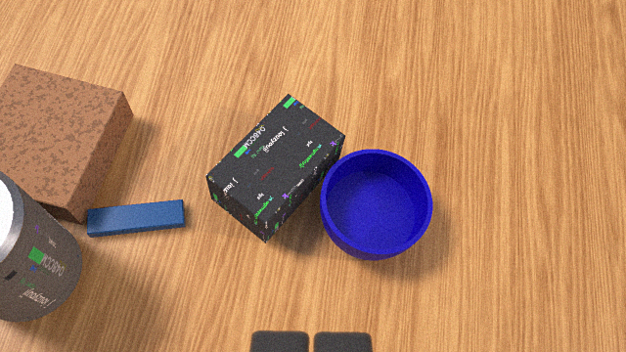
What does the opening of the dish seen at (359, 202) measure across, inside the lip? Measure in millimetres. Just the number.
77
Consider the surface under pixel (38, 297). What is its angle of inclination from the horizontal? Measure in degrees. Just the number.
90
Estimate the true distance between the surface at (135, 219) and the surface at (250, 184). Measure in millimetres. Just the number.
96
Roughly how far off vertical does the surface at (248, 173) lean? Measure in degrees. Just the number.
90
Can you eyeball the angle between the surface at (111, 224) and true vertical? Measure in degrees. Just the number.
90
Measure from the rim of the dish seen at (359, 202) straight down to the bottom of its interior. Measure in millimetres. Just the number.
28
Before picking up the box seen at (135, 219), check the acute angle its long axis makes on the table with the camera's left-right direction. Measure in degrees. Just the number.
9
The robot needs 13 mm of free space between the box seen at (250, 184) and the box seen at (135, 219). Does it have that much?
Yes.
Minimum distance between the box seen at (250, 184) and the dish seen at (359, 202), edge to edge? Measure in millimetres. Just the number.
6
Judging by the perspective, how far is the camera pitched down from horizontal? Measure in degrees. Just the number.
65
